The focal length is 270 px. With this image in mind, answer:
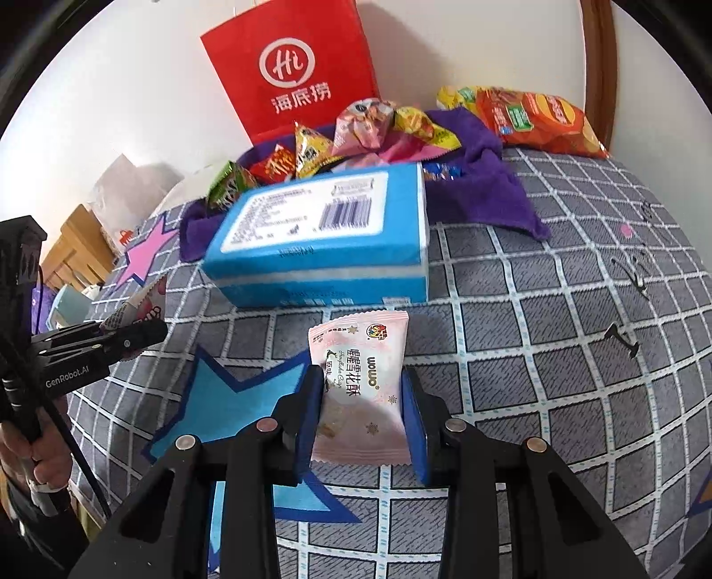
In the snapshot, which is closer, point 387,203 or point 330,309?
point 387,203

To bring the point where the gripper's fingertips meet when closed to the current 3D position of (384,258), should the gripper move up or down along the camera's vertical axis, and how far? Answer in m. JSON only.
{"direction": "up", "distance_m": 0.061}

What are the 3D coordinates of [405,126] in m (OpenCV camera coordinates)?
(0.049, -0.194, 0.253)

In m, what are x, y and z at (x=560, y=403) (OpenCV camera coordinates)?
(0.115, 0.058, 0.119)

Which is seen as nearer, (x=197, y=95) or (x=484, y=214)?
(x=484, y=214)

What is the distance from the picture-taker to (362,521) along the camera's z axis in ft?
0.364

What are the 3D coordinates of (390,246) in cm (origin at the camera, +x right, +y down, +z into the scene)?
(1.6, -3.0, 14.4)

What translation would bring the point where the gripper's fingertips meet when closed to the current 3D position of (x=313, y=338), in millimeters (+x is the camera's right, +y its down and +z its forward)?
(-25, -19, 4)

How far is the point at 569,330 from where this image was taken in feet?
0.472

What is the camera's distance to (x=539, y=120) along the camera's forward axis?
0.820 feet

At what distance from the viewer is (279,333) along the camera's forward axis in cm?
19.4

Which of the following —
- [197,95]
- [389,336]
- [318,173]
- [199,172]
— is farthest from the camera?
[199,172]

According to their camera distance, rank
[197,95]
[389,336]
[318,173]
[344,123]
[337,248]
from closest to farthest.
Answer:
1. [389,336]
2. [337,248]
3. [344,123]
4. [318,173]
5. [197,95]

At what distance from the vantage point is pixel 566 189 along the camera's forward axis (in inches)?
8.55

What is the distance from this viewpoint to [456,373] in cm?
15.1

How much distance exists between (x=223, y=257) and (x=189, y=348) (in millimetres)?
97

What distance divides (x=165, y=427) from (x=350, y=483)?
0.156 meters

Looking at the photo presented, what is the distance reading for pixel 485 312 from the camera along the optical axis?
16.9 centimetres

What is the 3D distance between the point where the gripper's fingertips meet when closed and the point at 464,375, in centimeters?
6.3

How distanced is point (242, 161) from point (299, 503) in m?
0.442

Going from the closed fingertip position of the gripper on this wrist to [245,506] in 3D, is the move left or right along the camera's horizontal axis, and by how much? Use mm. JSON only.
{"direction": "left", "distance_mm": 26}

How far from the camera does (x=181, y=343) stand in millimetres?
213

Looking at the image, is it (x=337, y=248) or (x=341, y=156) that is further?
(x=341, y=156)

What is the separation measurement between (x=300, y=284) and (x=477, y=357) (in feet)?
0.407

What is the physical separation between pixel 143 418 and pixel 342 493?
0.189 m

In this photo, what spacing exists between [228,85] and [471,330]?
1.616ft

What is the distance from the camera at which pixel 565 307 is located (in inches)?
6.02
